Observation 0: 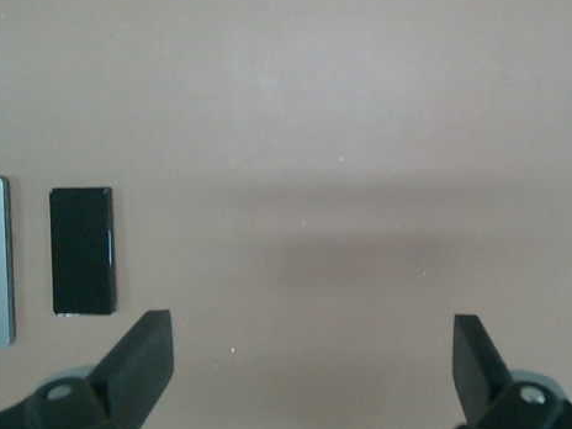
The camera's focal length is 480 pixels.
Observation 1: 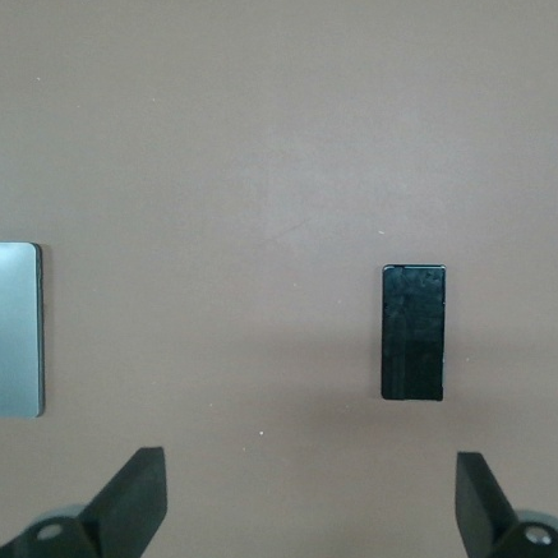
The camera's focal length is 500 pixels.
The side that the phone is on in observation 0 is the left.
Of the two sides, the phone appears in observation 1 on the right.
